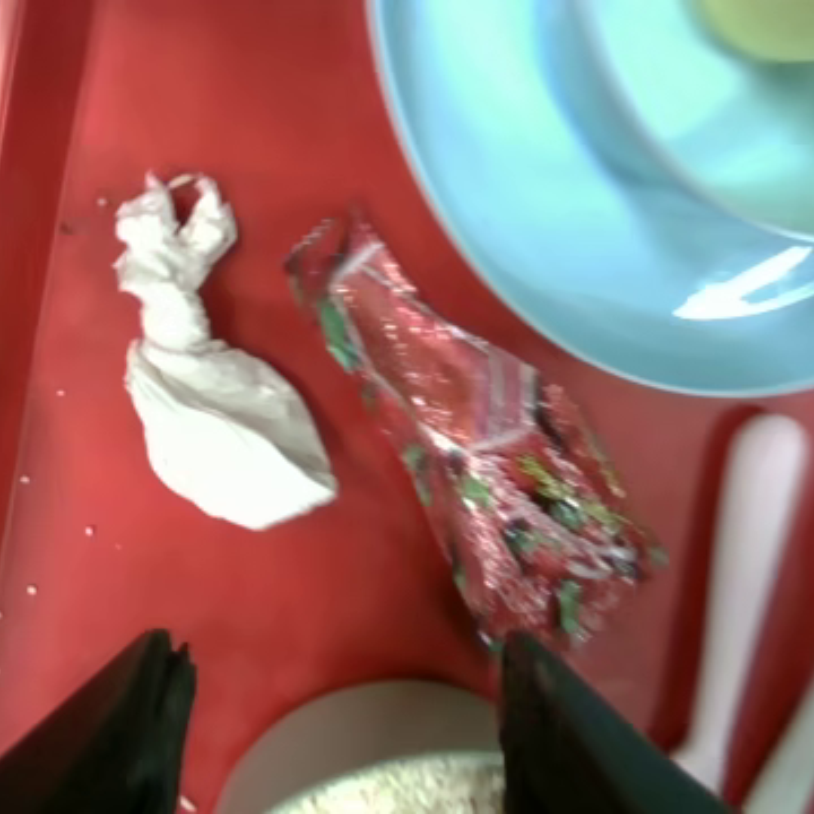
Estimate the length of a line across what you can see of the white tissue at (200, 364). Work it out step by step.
True span ≈ 7.7 cm
Endpoints: (136, 199), (265, 528)
Apparent span = √((265 − 136)² + (528 − 199)²) = 353 px
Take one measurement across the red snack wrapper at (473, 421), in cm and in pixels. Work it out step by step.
True span ≈ 4.2 cm
Endpoints: (404, 459), (545, 382)
Apparent span = √((545 − 404)² + (459 − 382)²) = 161 px
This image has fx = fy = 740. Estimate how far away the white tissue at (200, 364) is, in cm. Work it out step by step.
Distance = focal length × true span ÷ apparent span = 740 × 7.7 ÷ 353 = 16.1 cm
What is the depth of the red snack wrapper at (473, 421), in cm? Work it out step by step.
Distance = focal length × true span ÷ apparent span = 740 × 4.2 ÷ 161 = 19.3 cm
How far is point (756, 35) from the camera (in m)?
0.149
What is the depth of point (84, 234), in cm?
16.7
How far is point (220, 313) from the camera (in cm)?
17.6
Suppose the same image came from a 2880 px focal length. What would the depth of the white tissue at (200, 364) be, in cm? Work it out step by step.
Distance = focal length × true span ÷ apparent span = 2880 × 7.7 ÷ 353 = 62.8 cm
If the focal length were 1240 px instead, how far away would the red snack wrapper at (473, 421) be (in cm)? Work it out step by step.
Distance = focal length × true span ÷ apparent span = 1240 × 4.2 ÷ 161 = 32.3 cm
